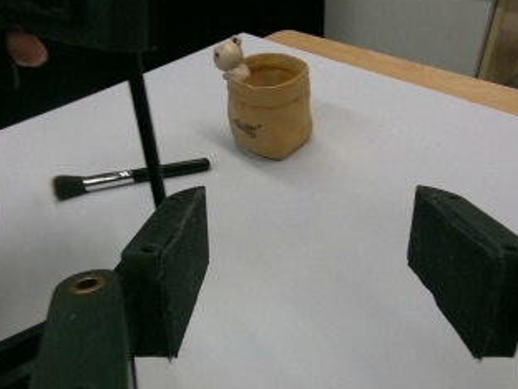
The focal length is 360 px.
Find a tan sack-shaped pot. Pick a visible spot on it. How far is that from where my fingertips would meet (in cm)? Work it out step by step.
Where the fingertips would meet: at (306, 210), depth ≈ 11.2 cm
Tan sack-shaped pot: at (269, 118), depth ≈ 31.9 cm
Ahead = object depth − fingertip depth = 31.9 − 11.2 = 20.7 cm
Right of the fingertips ≈ -1.6 cm
Down from the fingertips ≈ -6.8 cm
Total distance = √(ahead² + right² + down²) = √(20.7² + (-1.6)² + (-6.8)²) = 21.8 cm
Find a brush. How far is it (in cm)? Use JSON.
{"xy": [72, 185], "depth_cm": 33.8}
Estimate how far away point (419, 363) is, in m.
0.199
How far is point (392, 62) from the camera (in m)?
0.528
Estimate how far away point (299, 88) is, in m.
0.312
